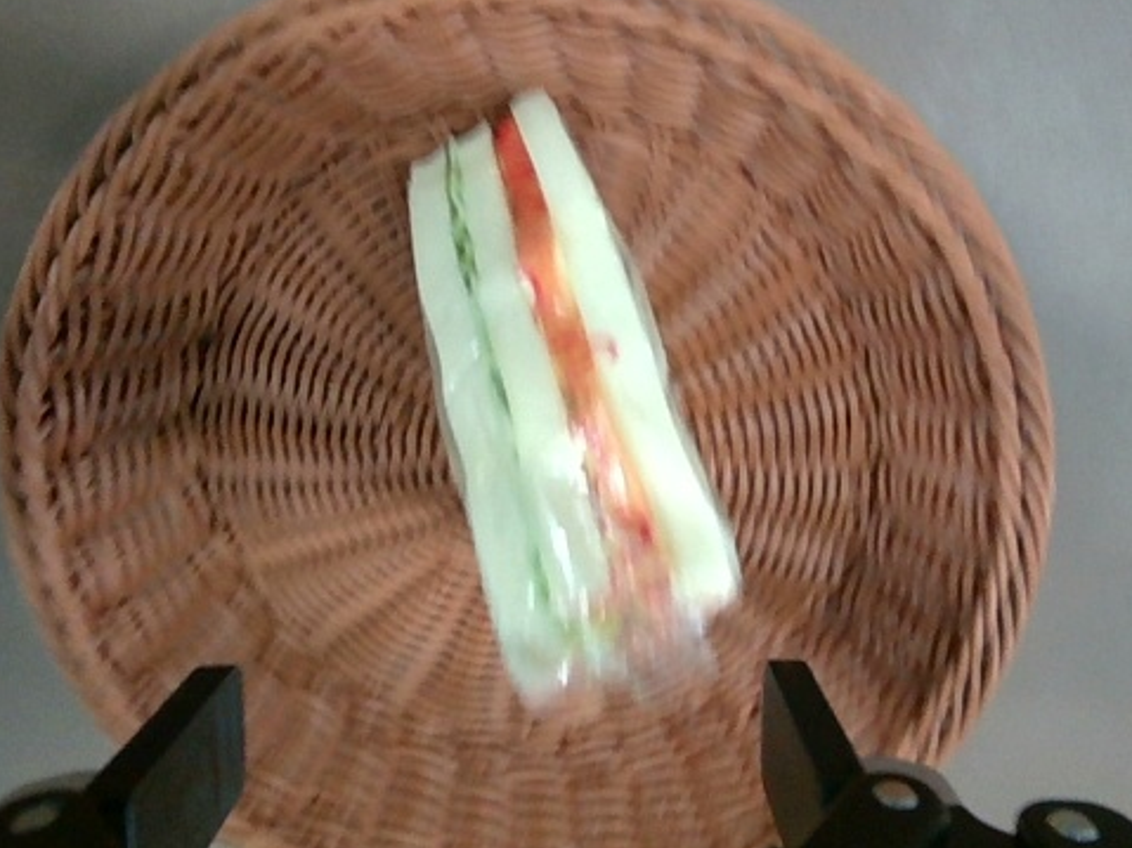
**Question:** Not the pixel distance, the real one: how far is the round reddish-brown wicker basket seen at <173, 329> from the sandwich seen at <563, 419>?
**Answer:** 15.3 centimeters.

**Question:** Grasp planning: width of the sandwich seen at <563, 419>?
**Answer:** 5.1 centimeters.

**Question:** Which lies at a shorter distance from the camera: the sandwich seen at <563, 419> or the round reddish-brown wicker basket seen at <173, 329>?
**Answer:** The sandwich.

